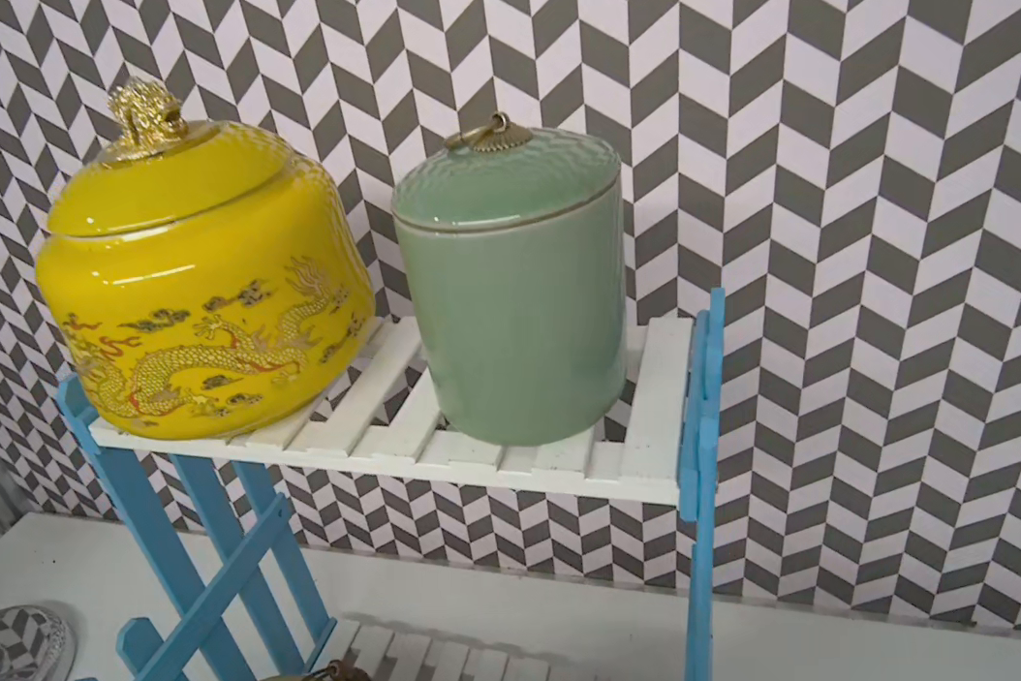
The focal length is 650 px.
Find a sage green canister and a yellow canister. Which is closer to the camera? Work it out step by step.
Sage green canister: pixel (510, 215), depth ≈ 19.3 cm
Yellow canister: pixel (201, 272), depth ≈ 23.3 cm
Comparison: 19.3 < 23.3
Closer: sage green canister
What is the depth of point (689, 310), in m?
0.398
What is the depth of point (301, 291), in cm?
25.7
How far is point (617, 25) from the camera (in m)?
0.330
